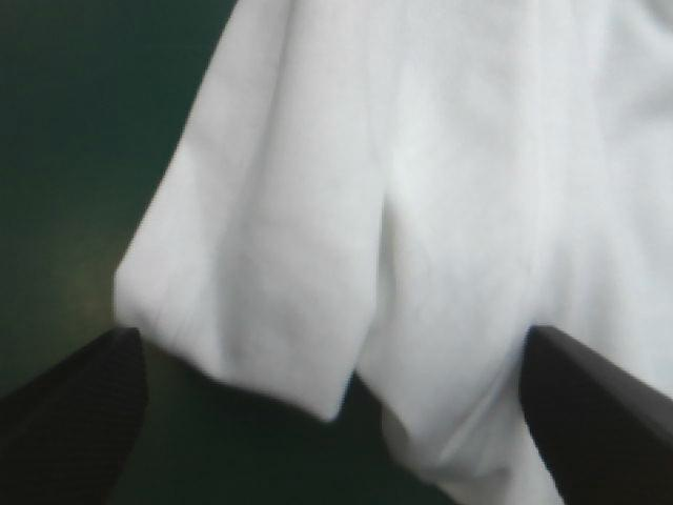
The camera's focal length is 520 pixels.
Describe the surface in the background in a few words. A plain, dark green surface
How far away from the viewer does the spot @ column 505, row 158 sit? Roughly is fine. Approx. 0.13 m
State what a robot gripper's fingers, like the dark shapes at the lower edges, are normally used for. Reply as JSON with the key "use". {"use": "grasping and holding objects"}
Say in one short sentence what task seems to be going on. A gripper seems to be handling a piece of white fabric.
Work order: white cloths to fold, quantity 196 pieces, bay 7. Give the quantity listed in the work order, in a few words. 196 pieces
